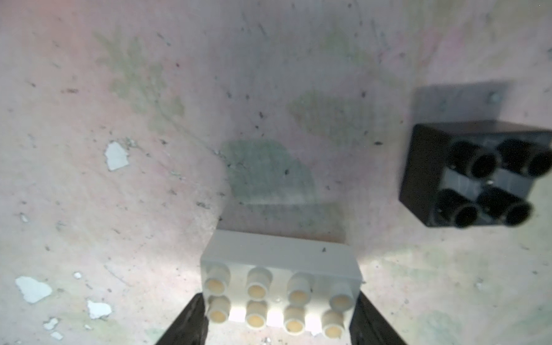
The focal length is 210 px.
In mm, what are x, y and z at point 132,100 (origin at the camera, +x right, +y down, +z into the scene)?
(-54, -25, 78)

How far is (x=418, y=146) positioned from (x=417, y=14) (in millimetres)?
40

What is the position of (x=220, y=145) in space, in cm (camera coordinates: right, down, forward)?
(-2.2, -1.0, 8.4)

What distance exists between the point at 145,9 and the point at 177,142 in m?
0.04

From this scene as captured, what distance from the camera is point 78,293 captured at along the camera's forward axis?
0.372 feet

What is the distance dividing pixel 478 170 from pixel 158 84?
0.11m

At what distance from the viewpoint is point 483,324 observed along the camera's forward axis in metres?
0.12

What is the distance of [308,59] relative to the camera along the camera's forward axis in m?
0.07

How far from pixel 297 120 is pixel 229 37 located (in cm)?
3.5

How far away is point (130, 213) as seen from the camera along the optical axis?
0.10 m

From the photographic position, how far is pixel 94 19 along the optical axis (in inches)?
2.75

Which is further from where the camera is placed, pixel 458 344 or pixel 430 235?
pixel 458 344

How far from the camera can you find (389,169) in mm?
88

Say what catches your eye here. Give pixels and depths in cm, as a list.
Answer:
- black brick (474, 177): 6.6 cm

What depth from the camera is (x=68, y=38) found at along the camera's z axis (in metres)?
0.07

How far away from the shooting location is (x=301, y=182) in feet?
0.29

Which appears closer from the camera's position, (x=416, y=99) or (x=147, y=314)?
(x=416, y=99)

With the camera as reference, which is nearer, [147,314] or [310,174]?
[310,174]
